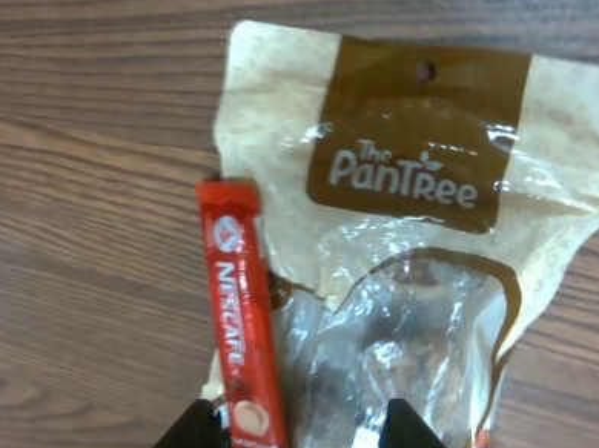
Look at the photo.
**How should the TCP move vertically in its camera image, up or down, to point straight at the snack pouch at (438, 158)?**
up

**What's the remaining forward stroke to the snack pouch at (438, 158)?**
10.6 centimetres

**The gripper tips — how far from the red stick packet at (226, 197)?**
12.8 centimetres

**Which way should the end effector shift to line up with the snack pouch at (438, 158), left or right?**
right

